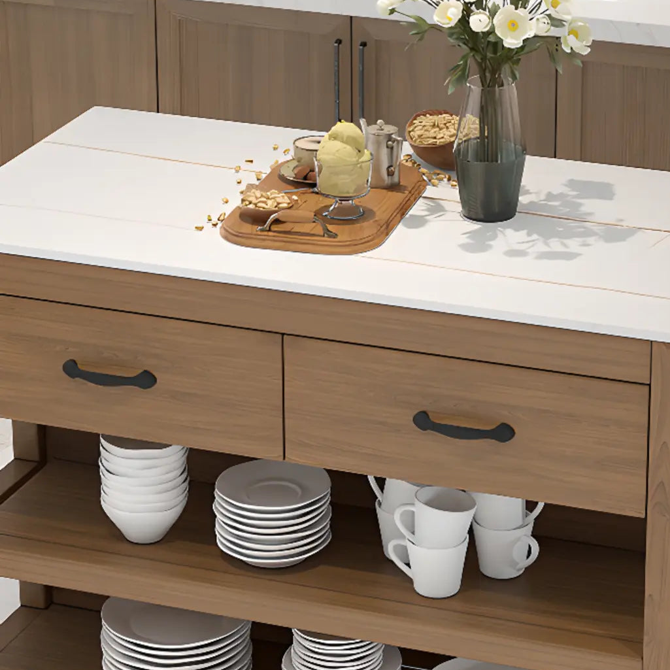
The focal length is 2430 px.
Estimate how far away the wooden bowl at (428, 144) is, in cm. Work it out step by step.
Endpoints: (439, 110), (439, 169)
Real span ≈ 10.5 cm
Span in the image = 169 - 110 = 59 px
Distance from the camera = focal length × real span / span in the image = 2430 × 10.5 / 59 = 432.5 cm
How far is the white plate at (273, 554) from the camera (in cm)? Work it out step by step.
Endpoints: (217, 543), (330, 541)
Real span ≈ 18.8 cm
Span in the image = √((330 - 217)² + (543 - 541)²) = 113 px
Distance from the camera = focal length × real span / span in the image = 2430 × 18.8 / 113 = 404.3 cm
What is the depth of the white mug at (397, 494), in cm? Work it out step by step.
Endpoints: (367, 478), (421, 485)
Real span ≈ 9.0 cm
Span in the image = √((421 - 367)² + (485 - 478)²) = 54 px
Distance from the camera = focal length × real span / span in the image = 2430 × 9.0 / 54 = 405.0 cm
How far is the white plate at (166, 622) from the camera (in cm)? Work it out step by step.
Endpoints: (103, 605), (249, 630)
Real span ≈ 26.6 cm
Span in the image = √((249 - 103)² + (630 - 605)²) = 148 px
Distance from the camera = focal length × real span / span in the image = 2430 × 26.6 / 148 = 436.7 cm
